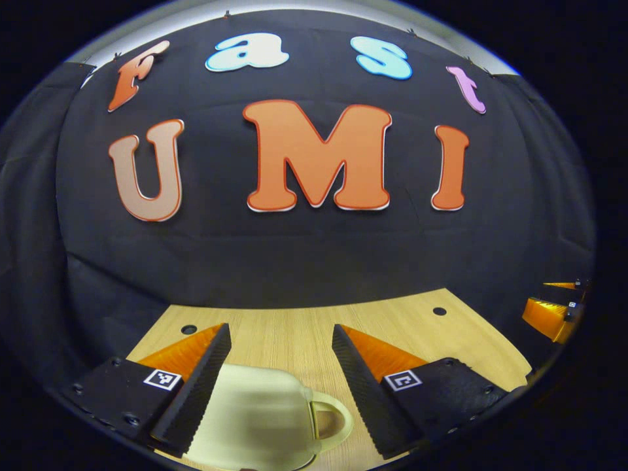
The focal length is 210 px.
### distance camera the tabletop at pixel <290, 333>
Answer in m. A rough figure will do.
0.61m.

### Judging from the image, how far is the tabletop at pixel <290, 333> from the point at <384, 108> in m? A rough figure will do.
0.81m.

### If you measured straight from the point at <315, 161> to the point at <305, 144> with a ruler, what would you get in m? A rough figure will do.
0.06m.

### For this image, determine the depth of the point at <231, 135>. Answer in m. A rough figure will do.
0.46m.

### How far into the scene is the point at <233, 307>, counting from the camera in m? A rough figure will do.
0.66m.

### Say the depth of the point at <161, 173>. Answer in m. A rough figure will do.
0.45m.

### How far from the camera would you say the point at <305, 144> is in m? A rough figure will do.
0.47m.

